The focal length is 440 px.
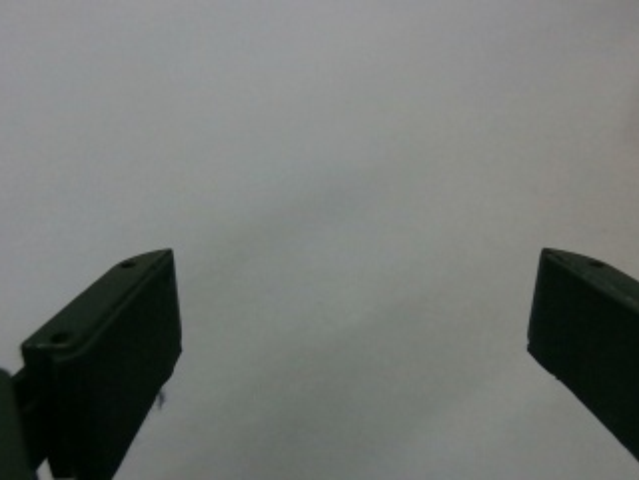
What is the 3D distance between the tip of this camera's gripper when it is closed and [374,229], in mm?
82

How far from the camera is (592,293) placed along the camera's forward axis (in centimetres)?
7.9

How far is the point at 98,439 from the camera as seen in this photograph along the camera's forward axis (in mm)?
66

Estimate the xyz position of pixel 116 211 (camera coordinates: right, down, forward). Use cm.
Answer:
(-9.3, -1.3, 19.9)

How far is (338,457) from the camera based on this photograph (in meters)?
0.144

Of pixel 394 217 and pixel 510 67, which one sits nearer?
pixel 394 217

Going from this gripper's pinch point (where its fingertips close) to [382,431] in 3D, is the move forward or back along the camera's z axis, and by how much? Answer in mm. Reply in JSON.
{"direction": "forward", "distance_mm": 35}

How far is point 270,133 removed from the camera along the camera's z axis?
0.226 meters

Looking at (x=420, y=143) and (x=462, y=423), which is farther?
(x=420, y=143)

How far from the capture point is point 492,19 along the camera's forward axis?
0.284m

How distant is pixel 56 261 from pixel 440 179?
0.176m

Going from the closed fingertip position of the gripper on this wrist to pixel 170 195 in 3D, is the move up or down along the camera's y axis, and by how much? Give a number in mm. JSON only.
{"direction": "up", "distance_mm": 29}

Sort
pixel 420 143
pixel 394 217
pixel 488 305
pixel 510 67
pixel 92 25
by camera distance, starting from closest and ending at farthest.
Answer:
pixel 488 305 < pixel 394 217 < pixel 420 143 < pixel 510 67 < pixel 92 25

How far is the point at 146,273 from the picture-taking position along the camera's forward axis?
0.275ft

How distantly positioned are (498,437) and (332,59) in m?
0.216

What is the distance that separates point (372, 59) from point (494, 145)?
0.302 ft

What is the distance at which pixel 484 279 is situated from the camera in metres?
0.179

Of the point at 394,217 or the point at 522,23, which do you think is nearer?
the point at 394,217

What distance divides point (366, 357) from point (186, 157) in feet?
0.431

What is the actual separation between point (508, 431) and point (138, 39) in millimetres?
290

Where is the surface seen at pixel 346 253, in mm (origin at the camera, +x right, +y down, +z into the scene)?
(12, 6, 186)

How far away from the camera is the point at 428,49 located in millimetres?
266

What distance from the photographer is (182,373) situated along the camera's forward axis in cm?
15.9

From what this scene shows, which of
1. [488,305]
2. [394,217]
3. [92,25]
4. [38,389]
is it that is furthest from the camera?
[92,25]

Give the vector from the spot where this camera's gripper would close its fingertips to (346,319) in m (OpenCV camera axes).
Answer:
(0.000, 0.023, 0.057)

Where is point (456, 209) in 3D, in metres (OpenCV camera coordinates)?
(0.063, -0.014, 0.199)

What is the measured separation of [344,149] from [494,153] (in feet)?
0.248
